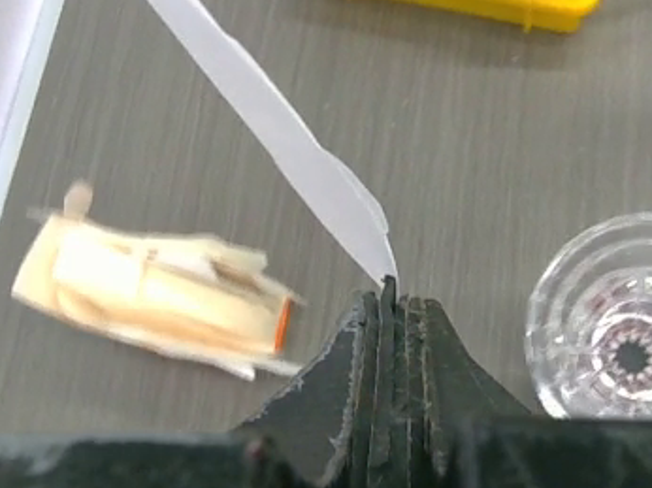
what is distance of the surface at [104, 53] to the camera
Answer: 667 mm
what is distance of the surface at [326, 266] to the camera
Answer: 559 mm
what is distance of the surface at [168, 51] to the camera
Answer: 649 mm
what is distance of the surface at [432, 215] to the camera
Answer: 546 mm
